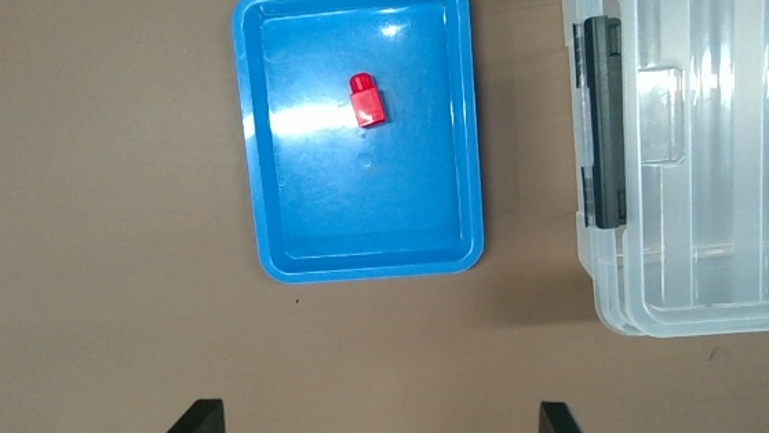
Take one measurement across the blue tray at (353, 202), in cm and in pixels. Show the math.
Physical size: about 26.5 cm
Edge pixels: (245, 138), (476, 120)
Size in the image = sqrt((476 - 245)^2 + (138 - 120)^2) = 232 px
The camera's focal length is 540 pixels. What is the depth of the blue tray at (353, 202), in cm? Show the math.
Depth = focal length * physical size / size in the image = 540 * 26.5 / 232 = 61.7 cm
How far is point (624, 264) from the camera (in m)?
0.466
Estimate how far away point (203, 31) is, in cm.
62.0
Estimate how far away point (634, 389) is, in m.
0.669
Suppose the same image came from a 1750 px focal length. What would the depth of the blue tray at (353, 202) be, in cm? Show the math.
Depth = focal length * physical size / size in the image = 1750 * 26.5 / 232 = 199.9 cm
